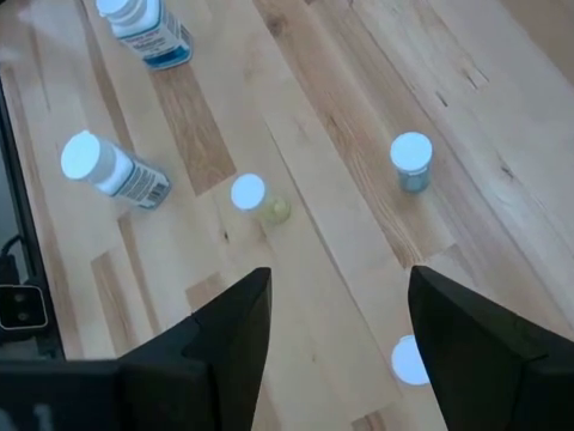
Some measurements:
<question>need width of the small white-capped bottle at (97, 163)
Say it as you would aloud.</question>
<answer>thirty-seven millimetres</answer>
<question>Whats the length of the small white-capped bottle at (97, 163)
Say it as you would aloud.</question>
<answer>ninety millimetres</answer>
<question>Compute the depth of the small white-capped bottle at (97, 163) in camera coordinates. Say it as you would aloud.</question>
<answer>three hundred two millimetres</answer>
